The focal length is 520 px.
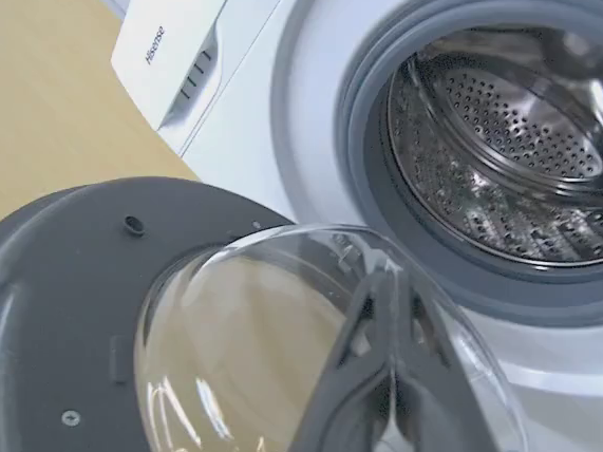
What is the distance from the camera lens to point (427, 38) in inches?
15.62

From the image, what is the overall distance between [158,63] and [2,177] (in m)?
0.706

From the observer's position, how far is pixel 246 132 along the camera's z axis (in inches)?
22.29

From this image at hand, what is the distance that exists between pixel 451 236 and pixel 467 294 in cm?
6.7

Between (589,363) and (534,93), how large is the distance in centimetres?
28.8

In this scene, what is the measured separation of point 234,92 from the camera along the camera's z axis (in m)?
0.545

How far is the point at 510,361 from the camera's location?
1.819 feet

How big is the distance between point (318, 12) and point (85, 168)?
886 mm

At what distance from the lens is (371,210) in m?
0.542

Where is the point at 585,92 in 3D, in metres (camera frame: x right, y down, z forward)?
(0.219, -0.105, 0.379)

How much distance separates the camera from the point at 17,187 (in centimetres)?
115.5

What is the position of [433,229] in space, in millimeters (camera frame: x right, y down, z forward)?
(148, 3, 570)

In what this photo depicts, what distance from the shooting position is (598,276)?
459mm

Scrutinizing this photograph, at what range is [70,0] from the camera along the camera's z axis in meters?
1.328

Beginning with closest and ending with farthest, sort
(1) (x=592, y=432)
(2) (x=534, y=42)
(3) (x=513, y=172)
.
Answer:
1. (2) (x=534, y=42)
2. (3) (x=513, y=172)
3. (1) (x=592, y=432)

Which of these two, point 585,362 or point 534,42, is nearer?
point 534,42

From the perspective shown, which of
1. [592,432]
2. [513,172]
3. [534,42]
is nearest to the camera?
[534,42]

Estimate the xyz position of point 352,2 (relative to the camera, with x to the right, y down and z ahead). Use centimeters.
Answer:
(4.1, -17.8, 42.3)

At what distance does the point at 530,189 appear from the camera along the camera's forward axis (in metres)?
0.462

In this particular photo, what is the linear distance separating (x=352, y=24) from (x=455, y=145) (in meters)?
0.142

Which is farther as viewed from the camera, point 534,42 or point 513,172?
point 513,172

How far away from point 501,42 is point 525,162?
0.364 ft
